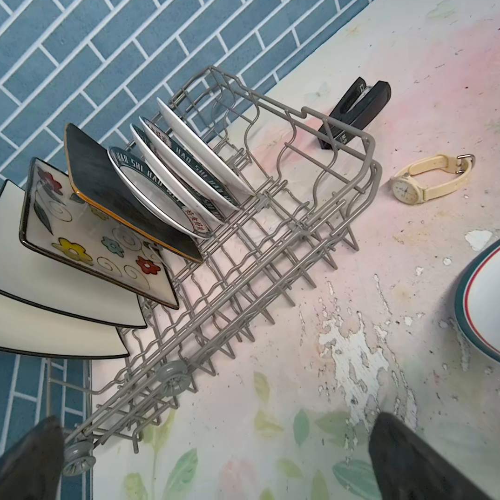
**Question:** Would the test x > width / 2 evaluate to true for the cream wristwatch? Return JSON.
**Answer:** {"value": "yes"}

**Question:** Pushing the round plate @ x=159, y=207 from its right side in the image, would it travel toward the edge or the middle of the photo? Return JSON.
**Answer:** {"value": "the edge"}

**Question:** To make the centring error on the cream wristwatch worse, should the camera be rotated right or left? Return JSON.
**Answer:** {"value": "left"}

